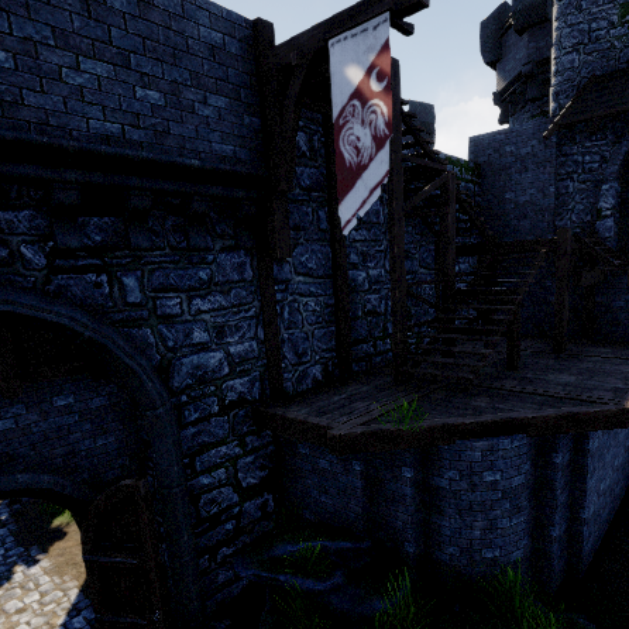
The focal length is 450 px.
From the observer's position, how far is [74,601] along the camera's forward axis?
9.64 metres

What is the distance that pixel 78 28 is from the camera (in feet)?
21.8

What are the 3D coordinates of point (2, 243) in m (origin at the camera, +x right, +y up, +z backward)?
(-4.01, 0.87, -6.43)

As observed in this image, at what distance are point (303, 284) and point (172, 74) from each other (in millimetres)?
4384

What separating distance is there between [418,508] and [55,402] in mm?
6451

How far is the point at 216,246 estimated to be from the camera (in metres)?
8.64

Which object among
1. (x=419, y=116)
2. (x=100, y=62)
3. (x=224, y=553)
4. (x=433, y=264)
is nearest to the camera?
(x=100, y=62)

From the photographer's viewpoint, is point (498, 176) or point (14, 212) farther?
point (498, 176)

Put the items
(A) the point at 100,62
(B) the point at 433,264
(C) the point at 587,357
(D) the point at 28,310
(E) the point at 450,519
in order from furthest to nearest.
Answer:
(B) the point at 433,264, (C) the point at 587,357, (E) the point at 450,519, (A) the point at 100,62, (D) the point at 28,310

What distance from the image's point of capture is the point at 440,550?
7783 millimetres

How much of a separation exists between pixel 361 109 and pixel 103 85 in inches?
140

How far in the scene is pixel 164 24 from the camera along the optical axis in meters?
7.46

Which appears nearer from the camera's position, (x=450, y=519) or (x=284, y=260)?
(x=450, y=519)

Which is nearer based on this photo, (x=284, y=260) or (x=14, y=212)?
(x=14, y=212)

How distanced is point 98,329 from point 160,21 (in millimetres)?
4617

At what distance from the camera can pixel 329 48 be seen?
7.54 meters

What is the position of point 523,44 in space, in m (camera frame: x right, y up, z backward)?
(8.72, 11.03, -19.14)

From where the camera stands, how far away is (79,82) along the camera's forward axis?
6.64 m

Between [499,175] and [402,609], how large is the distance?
552 inches

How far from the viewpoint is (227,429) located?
8.83 meters

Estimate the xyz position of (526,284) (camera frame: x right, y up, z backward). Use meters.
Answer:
(5.17, 0.71, -10.62)

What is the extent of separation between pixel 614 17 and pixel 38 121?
15.0m

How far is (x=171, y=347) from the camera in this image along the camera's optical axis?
8.03m
